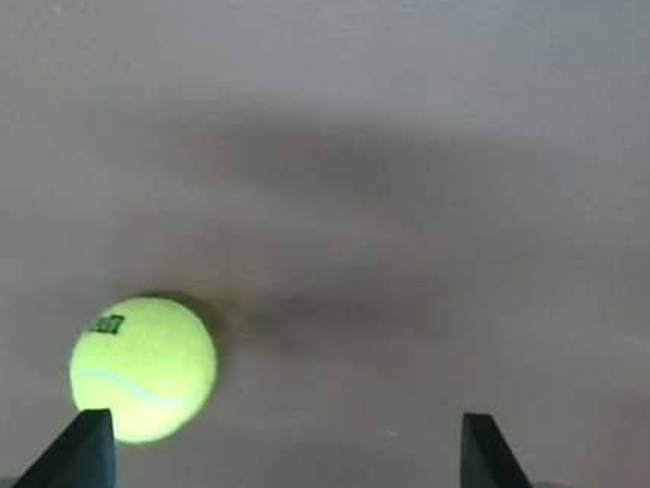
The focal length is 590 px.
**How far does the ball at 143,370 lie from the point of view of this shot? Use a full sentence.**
The distance between the lens and the ball at 143,370 is 26.6 centimetres.

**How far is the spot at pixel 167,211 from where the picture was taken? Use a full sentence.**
The distance between the lens and the spot at pixel 167,211 is 30.0 centimetres.

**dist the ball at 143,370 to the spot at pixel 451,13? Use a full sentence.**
The distance from the ball at 143,370 to the spot at pixel 451,13 is 21.2 centimetres.

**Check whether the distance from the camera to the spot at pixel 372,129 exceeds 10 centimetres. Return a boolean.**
True

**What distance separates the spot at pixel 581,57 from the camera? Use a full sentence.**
In camera coordinates, the spot at pixel 581,57 has a depth of 26.5 centimetres.

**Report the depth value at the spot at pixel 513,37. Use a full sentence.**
The z-distance from the camera to the spot at pixel 513,37 is 26.4 centimetres.

